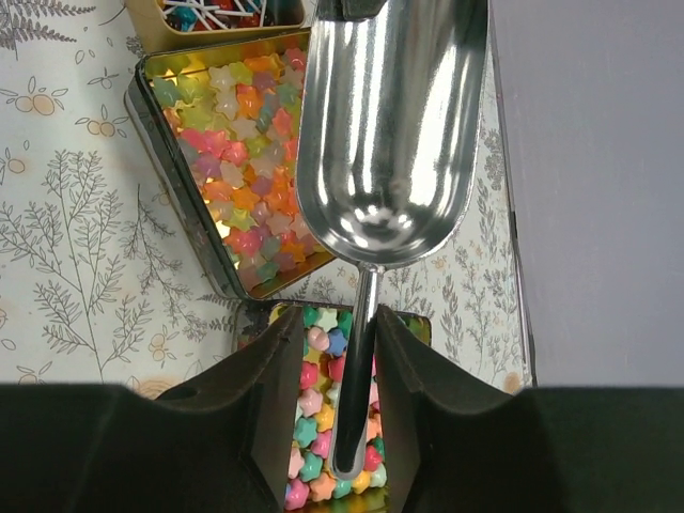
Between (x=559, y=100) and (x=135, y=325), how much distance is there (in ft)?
1.80

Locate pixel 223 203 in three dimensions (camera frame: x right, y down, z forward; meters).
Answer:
(-0.090, -0.044, 0.320)

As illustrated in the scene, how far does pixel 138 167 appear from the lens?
0.29m

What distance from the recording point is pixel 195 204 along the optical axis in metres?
0.27

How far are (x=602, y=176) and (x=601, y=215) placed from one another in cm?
4.7

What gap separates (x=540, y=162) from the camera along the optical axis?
22.20 inches

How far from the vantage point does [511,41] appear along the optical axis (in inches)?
22.37

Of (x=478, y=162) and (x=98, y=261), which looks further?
(x=478, y=162)

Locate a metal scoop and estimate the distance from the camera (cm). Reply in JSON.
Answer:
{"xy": [389, 139], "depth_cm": 14.1}

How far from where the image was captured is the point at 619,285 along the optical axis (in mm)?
511

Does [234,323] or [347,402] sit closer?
[347,402]

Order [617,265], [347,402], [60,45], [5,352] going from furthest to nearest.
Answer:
[617,265], [60,45], [5,352], [347,402]

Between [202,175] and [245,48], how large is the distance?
0.10m

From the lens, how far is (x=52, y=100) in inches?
10.45

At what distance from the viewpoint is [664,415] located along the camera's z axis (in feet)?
0.11

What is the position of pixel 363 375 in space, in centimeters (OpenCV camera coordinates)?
(0.6, 3.5, 12.7)

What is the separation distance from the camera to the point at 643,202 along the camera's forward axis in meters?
0.48

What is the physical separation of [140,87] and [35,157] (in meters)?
0.08
